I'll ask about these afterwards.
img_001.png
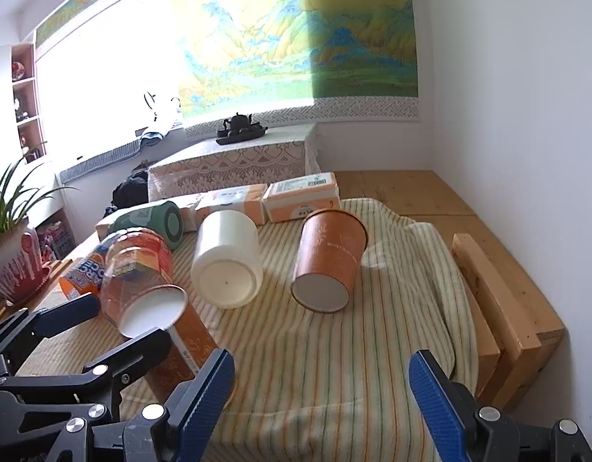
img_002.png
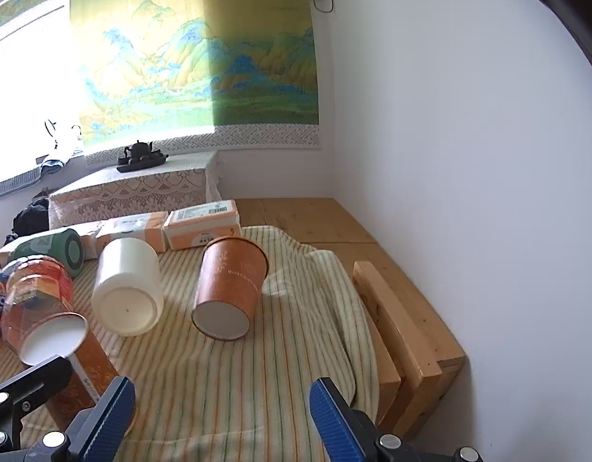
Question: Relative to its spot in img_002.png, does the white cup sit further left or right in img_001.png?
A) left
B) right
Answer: B)

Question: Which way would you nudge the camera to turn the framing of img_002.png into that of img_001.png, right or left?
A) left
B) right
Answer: A)

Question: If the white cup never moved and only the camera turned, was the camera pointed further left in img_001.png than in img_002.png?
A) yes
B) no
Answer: A)

